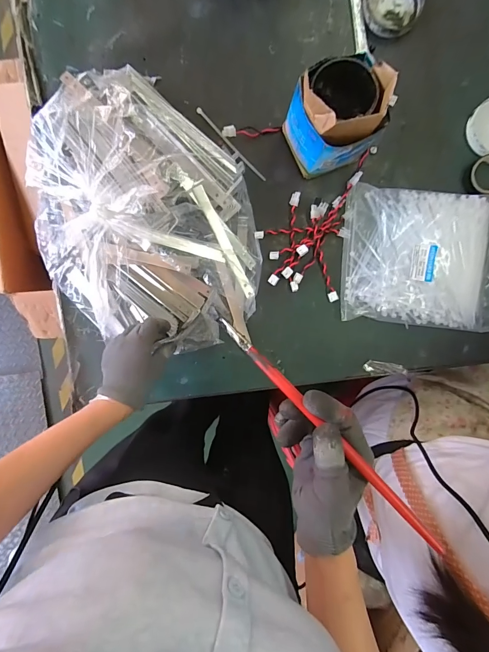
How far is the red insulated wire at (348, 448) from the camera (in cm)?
28.2
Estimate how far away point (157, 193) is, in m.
0.43
